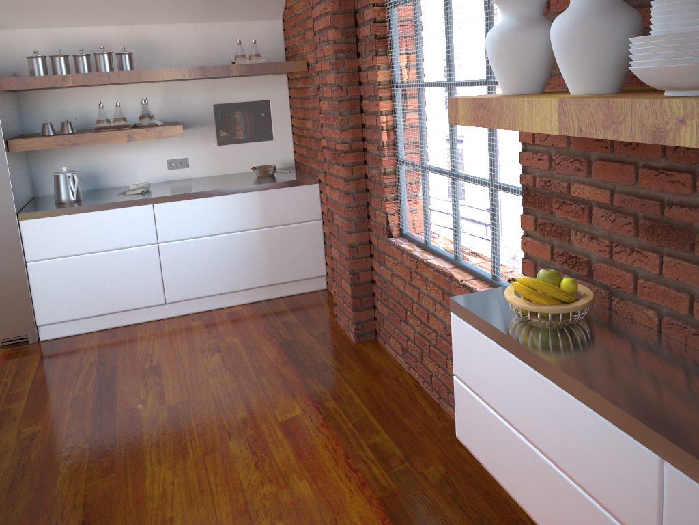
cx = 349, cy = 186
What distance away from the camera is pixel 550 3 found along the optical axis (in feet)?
5.77

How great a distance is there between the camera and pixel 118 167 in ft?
15.1

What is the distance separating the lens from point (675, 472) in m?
1.08

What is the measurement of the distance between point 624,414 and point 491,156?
1.27m

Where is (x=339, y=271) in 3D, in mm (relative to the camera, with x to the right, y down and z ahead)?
(-61, 520, 3711)

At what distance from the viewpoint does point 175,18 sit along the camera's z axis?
456 centimetres

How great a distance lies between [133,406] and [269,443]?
0.85 meters

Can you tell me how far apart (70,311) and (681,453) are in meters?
3.81

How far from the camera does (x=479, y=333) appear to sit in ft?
5.61

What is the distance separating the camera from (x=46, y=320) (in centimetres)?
393

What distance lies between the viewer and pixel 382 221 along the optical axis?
328 centimetres

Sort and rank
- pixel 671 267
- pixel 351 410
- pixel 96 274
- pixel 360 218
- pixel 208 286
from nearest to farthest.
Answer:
pixel 671 267 < pixel 351 410 < pixel 360 218 < pixel 96 274 < pixel 208 286

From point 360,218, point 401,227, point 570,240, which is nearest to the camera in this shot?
point 570,240

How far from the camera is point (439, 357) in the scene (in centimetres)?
280

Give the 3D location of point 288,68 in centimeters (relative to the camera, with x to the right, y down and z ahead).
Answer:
(-43, -84, 427)

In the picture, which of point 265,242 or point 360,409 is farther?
point 265,242

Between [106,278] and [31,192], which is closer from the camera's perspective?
[106,278]

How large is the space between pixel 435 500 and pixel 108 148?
3.50 m

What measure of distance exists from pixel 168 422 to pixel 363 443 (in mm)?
964

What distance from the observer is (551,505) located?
147cm

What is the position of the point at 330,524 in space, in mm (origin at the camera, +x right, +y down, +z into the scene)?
(-67, 1201, 2138)

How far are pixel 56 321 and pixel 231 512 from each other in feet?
7.53

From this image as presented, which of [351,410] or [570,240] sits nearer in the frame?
[570,240]
